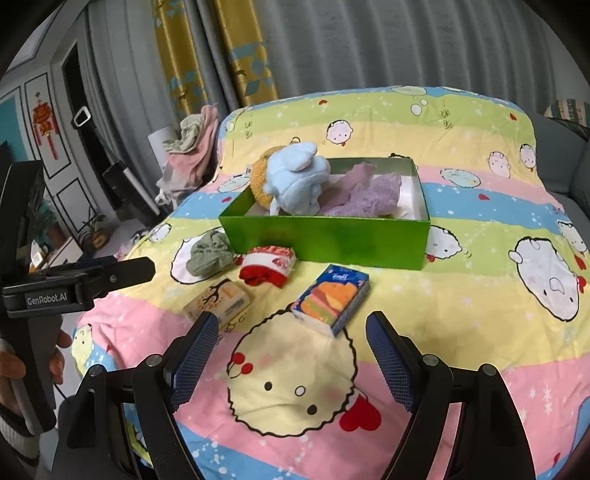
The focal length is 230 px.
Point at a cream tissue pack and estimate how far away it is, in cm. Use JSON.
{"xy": [217, 300], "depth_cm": 25.4}
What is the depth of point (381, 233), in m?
0.231
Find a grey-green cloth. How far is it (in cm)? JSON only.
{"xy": [210, 253], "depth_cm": 31.6}
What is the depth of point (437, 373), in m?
0.061
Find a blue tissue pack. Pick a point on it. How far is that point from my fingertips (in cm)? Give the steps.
Where the fingertips would meet: at (294, 315), depth ≈ 12.9 cm
Blue tissue pack: at (332, 299), depth ≈ 21.2 cm
Forward = object depth - fingertip depth = 21.2 - 12.9 = 8.3 cm
Right of the fingertips ≈ 3.6 cm
Down from the fingertips ≈ 0.8 cm
Straight-line distance = √(forward² + right² + down²) = √(8.3² + 3.6² + 0.8²) = 9.1 cm
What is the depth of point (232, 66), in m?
0.793
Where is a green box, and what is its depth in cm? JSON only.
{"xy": [324, 240], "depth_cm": 26.6}
